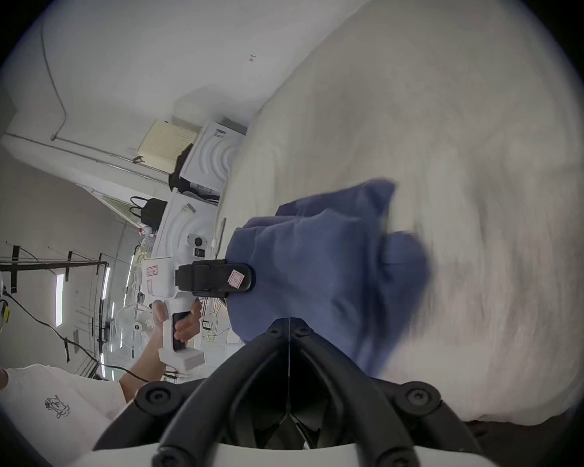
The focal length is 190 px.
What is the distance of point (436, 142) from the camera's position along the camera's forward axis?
11.7 centimetres

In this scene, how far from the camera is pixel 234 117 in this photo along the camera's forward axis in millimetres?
1352

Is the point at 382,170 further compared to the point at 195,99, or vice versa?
the point at 195,99

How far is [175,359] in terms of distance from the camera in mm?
218

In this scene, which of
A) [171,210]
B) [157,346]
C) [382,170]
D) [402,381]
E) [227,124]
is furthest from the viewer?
[227,124]

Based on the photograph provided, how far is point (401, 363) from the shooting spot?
10.0cm

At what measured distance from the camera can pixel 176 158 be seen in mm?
1296

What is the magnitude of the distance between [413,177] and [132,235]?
576.1 cm

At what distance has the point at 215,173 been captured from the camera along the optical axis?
121.1 cm

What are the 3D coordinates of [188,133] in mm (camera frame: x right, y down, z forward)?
(-907, -898, 1358)

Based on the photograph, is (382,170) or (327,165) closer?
(382,170)

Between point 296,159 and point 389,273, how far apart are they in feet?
0.905

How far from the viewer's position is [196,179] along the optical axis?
3.723ft

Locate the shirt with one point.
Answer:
(313, 260)

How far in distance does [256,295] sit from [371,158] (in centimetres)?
20.0

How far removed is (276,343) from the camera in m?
0.079

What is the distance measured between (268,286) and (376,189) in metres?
0.150

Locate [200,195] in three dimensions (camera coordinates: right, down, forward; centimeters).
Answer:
(-66.5, -28.6, 125.4)
